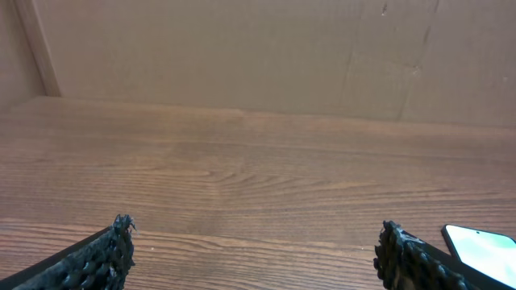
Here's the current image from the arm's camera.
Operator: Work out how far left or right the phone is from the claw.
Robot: 256 millimeters to the right
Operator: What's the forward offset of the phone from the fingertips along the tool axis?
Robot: approx. 141 millimeters
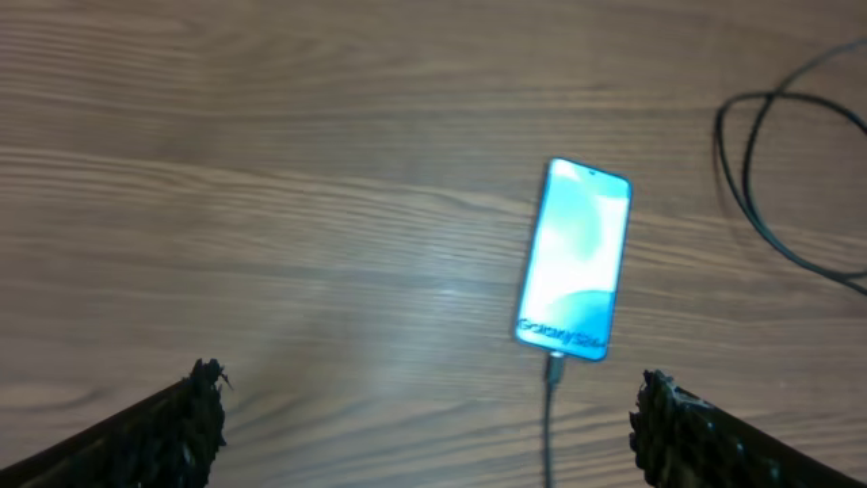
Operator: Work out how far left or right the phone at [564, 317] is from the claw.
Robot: 102 millimeters to the right
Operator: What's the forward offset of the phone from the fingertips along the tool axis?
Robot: approx. 214 millimeters
